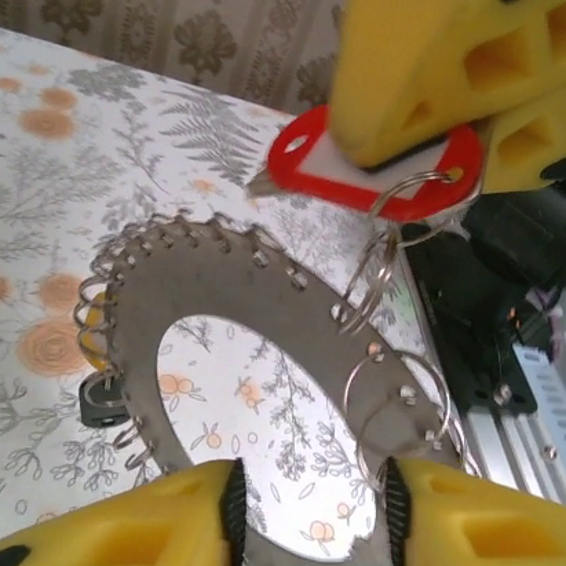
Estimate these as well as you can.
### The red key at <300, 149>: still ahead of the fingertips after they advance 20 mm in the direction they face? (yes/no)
Yes.

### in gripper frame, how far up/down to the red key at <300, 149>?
Up 49 mm.

